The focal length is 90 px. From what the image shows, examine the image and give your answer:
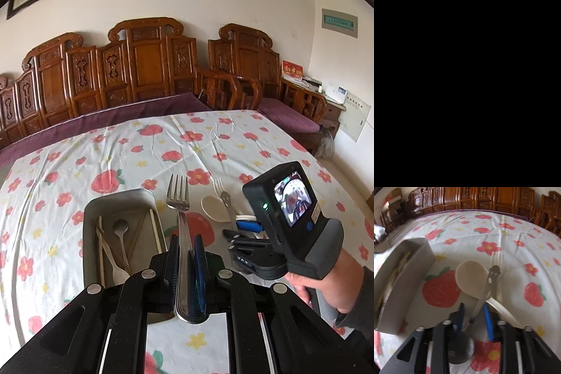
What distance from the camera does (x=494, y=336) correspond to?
0.062 meters

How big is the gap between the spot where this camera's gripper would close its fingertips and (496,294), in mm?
40

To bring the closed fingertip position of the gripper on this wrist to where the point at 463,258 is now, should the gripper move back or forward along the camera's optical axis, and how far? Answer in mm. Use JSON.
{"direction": "forward", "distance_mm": 56}

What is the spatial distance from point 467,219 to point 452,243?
198mm

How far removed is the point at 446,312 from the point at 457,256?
0.118 metres

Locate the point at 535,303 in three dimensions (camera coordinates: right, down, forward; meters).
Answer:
(0.117, 0.039, 0.116)

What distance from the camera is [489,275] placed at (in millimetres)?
139

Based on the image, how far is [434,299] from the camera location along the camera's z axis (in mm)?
140

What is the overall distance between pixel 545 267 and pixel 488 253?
152mm

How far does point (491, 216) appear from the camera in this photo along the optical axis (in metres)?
0.339

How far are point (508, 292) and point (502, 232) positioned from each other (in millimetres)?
211

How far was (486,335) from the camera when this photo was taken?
0.338ft

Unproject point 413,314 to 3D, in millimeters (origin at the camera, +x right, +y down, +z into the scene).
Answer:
(-97, 58, 128)

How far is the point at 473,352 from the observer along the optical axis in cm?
9.2

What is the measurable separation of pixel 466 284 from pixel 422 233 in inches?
12.93

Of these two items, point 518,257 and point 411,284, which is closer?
point 411,284

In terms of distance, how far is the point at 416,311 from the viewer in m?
0.131

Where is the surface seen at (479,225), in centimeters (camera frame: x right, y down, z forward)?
(3.9, -20.2, 27.5)

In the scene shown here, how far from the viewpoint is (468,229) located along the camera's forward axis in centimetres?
26.0

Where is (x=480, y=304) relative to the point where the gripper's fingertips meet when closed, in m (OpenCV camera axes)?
(0.007, -0.008, -0.003)

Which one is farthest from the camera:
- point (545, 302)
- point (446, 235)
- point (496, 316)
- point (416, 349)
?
point (446, 235)

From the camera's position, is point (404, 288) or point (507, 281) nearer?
point (404, 288)

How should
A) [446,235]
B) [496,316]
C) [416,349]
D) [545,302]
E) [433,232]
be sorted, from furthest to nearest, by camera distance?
[433,232], [446,235], [545,302], [496,316], [416,349]

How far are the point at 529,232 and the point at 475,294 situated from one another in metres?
0.332

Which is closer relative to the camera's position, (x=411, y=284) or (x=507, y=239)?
(x=411, y=284)

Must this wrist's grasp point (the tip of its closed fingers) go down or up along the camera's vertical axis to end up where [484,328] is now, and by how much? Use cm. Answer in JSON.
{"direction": "down", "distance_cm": 2.5}

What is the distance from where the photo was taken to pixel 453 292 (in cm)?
14.4
